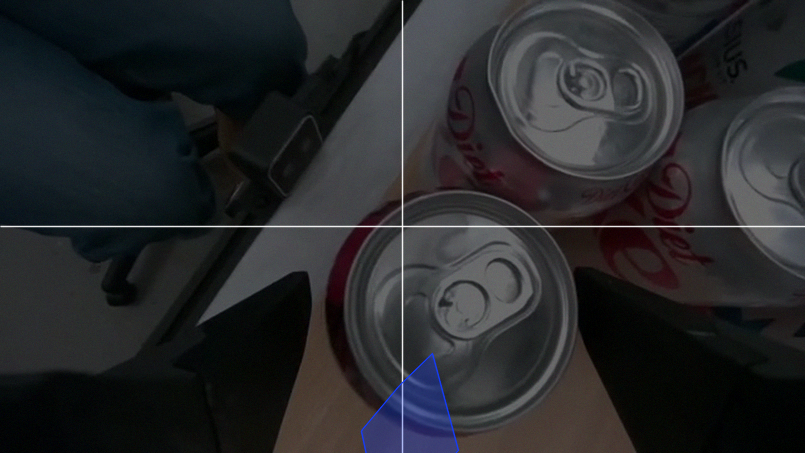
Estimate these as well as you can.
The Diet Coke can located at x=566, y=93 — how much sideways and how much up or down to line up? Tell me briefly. It needs 0.03 metres right and 0.05 metres up.
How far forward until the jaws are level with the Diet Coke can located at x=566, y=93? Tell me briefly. Still 0.02 metres.
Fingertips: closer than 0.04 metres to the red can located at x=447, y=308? yep
